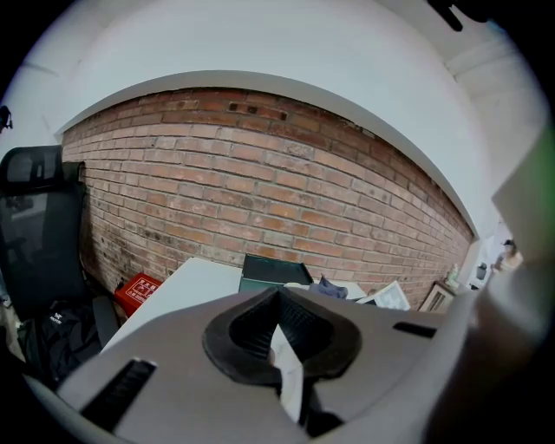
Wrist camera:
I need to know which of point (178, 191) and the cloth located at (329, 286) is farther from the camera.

Point (178, 191).

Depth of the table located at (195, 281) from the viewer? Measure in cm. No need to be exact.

38 cm.

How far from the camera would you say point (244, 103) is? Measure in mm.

394 mm.

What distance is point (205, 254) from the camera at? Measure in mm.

511 mm.

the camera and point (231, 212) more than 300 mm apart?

Yep.

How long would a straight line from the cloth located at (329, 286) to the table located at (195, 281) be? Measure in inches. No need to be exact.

17 in.

